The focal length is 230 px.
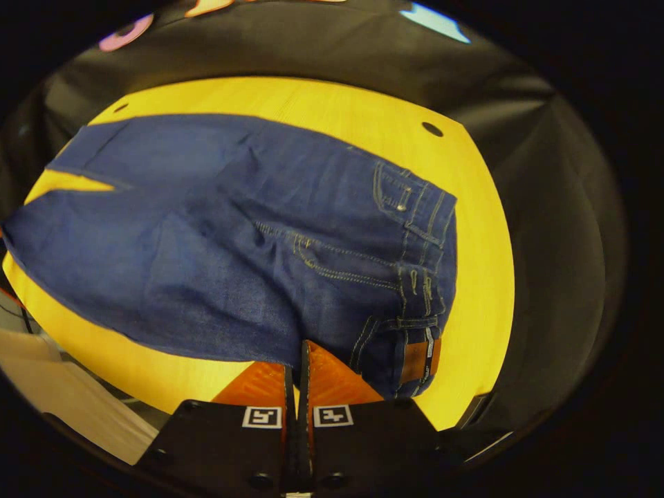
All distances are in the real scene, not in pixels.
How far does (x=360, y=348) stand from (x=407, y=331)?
0.160 feet

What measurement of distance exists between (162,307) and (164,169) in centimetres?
20.6

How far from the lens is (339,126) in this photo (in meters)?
0.315

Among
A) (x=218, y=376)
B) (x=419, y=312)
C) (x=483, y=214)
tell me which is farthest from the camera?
(x=483, y=214)

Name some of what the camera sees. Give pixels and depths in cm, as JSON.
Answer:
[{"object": "waist", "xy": [427, 276], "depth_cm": 21.8}]

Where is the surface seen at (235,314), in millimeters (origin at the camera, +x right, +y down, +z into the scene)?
(-79, 62, 164)

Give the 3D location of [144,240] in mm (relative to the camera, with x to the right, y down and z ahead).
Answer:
(-202, -13, 176)

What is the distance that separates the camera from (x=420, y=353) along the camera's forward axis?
0.177 metres

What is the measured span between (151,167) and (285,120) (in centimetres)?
22.5

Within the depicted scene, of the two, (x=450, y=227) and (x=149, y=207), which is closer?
(x=149, y=207)

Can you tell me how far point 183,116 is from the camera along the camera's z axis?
26.1cm

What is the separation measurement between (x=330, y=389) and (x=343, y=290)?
119 mm

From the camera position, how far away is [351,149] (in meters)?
0.274

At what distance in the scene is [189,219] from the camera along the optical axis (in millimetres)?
191

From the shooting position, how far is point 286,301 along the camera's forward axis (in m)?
0.181

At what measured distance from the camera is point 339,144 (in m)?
0.276

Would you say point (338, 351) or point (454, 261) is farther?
point (454, 261)

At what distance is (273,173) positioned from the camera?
0.772 ft
